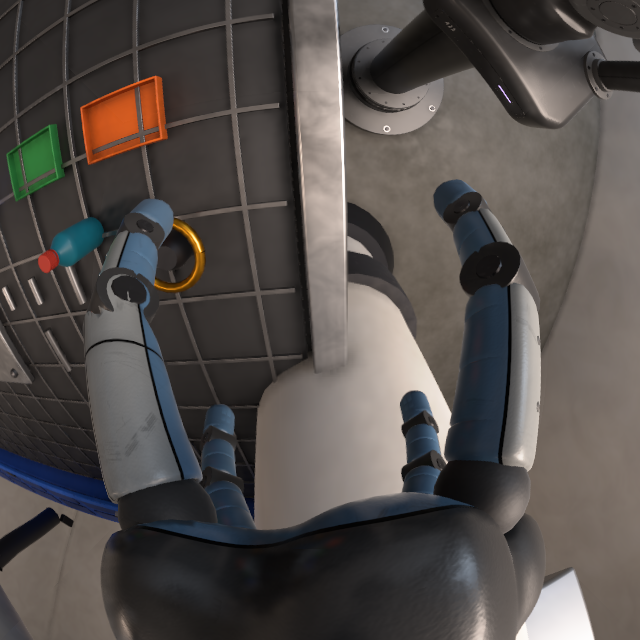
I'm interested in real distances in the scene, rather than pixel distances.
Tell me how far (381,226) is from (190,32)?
41.62 inches

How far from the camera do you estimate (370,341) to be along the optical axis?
0.568m

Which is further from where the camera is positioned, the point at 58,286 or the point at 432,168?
the point at 432,168

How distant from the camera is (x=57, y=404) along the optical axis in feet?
2.046

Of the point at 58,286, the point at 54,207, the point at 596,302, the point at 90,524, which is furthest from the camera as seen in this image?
the point at 90,524

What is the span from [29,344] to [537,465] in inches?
116.93

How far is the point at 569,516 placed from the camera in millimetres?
1177

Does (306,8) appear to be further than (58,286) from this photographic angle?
No

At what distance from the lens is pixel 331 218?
36.5 cm

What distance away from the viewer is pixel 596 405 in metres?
1.164

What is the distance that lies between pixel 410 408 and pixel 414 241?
3.993 feet

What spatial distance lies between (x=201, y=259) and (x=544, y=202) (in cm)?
162.9

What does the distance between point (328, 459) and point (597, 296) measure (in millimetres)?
1851

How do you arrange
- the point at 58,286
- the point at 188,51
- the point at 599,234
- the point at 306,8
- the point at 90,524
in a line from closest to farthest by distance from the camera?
the point at 306,8
the point at 188,51
the point at 58,286
the point at 599,234
the point at 90,524

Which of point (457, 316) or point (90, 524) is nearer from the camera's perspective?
point (457, 316)

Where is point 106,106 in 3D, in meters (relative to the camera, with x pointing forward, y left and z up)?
(0.263, 0.313, 0.313)

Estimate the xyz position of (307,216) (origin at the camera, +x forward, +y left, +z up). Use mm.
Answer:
(361, 16, 134)

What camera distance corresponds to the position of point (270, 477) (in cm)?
42.0

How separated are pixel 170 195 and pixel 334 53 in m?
0.298

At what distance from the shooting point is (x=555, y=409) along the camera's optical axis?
5.101 ft

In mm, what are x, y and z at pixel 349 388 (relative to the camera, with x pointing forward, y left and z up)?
(471, -49, -113)

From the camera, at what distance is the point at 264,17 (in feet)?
0.741

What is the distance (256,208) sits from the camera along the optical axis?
1.258 ft
